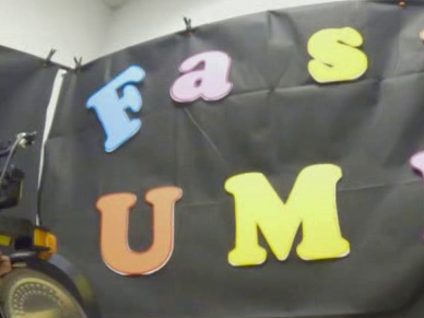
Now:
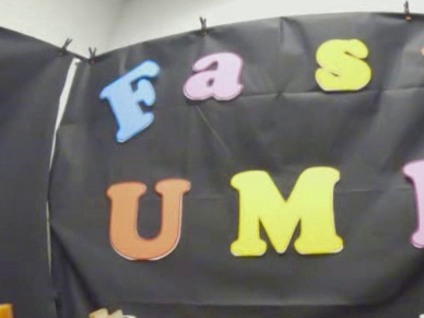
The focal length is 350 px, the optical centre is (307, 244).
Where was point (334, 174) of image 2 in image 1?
[336, 171]
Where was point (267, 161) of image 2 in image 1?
[262, 161]
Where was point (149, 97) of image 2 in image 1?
[135, 103]
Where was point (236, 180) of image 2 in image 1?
[230, 184]
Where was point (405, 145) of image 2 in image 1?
[410, 136]
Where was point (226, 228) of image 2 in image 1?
[222, 236]
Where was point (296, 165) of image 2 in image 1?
[294, 164]
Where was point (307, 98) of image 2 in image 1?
[301, 92]
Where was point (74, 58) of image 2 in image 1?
[60, 69]
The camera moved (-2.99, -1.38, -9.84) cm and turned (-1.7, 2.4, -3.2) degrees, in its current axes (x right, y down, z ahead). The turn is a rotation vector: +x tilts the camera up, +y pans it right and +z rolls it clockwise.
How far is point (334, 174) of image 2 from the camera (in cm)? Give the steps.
Same point in image 1: (336, 171)
Lens distortion: too large to triangulate
Estimated depth ≈ 106.4 cm
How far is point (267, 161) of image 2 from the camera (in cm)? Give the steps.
Same point in image 1: (262, 161)
Lens distortion: too large to triangulate
Estimated depth ≈ 108.3 cm
